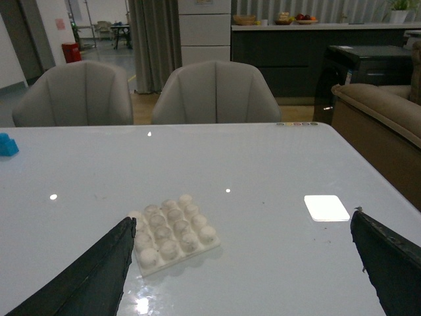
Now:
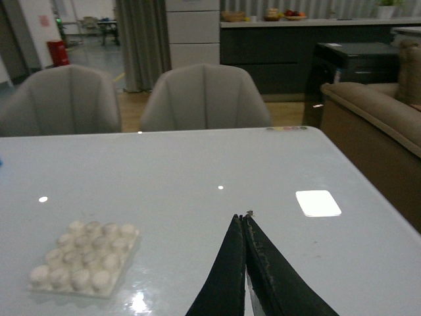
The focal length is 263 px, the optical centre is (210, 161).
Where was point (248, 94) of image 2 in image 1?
[258, 90]
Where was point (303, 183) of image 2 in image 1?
[313, 173]
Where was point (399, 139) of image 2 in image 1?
[412, 138]
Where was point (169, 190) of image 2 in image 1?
[179, 177]
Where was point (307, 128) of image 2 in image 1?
[318, 123]
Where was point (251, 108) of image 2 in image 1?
[261, 104]
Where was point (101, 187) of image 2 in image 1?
[113, 173]
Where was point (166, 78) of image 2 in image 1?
[177, 73]
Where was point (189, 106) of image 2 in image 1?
[200, 101]
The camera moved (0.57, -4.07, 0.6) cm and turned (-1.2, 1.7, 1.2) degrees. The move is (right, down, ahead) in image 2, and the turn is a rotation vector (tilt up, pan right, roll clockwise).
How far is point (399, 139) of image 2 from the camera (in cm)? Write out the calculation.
Match in image 1: (412, 138)
Lens distortion: small
Corrected for the turn = (412, 138) rotated by (1.2, -1.7, -1.2) degrees = (400, 129)
Shift in y = 129 − 139 = -10 px
Pixels from centre = 129 − 161 = -32 px
Depth = (focal length × move down − pixels from centre × move ahead) / shift = (263 × (-4.07) − (-32) × 0.6) / (-10) = (-1070.41 − (-19.2)) / (-10) = -1051.21 / (-10) = 105.1 cm
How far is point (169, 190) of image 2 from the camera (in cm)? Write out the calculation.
Match in image 1: (179, 177)
Lens distortion: small
Corrected for the turn = (179, 177) rotated by (1.2, -1.7, -1.2) degrees = (171, 172)
Shift in y = 172 − 190 = -18 px
Pixels from centre = 172 − 161 = 11 px
Depth = (focal length × move down − pixels from centre × move ahead) / shift = (263 × (-4.07) − 11 × 0.6) / (-18) = (-1070.41 − 6.6) / (-18) = -1077.01 / (-18) = 59.8 cm
